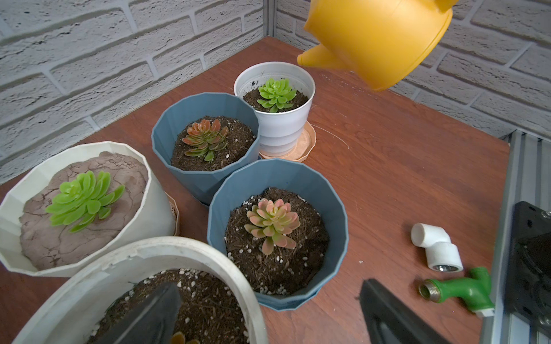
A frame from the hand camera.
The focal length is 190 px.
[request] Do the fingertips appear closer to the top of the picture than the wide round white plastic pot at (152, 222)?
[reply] No.
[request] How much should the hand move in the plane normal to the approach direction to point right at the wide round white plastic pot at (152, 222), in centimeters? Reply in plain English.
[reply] The in-plane displacement from the gripper axis to the wide round white plastic pot at (152, 222) amounts to 13 cm left and 5 cm down.
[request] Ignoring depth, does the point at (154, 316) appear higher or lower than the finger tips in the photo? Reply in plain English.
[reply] In the photo, the point at (154, 316) appears lower than the finger tips.
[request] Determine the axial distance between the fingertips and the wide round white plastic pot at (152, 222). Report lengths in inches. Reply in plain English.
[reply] The fingertips would draw level with the wide round white plastic pot at (152, 222) after a forward move of 4 in.
